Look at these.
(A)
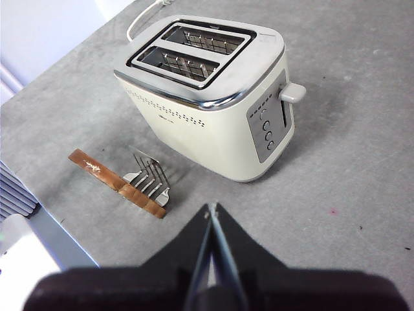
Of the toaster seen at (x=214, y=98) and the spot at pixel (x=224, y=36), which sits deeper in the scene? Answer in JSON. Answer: {"estimate": "spot at pixel (x=224, y=36)"}
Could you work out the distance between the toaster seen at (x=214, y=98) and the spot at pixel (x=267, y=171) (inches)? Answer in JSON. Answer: {"estimate_in": 7.1}
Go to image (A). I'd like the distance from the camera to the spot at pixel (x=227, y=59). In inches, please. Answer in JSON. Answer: {"estimate_in": 14.0}
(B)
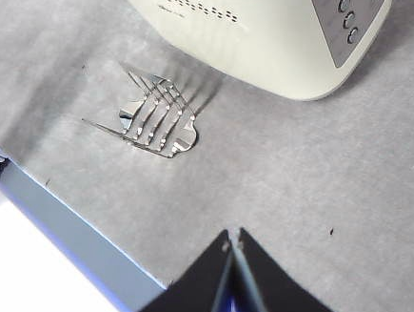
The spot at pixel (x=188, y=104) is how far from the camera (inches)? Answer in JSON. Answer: {"estimate_in": 18.6}
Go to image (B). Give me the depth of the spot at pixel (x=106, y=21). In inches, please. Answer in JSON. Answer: {"estimate_in": 22.5}
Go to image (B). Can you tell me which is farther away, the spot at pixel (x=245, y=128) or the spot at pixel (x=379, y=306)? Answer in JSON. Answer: {"estimate": "spot at pixel (x=245, y=128)"}
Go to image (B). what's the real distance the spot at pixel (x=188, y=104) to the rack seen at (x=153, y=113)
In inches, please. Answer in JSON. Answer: {"estimate_in": 1.7}
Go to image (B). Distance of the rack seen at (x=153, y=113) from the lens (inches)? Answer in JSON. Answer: {"estimate_in": 19.2}
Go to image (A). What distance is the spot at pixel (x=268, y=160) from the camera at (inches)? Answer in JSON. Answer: {"estimate_in": 16.6}
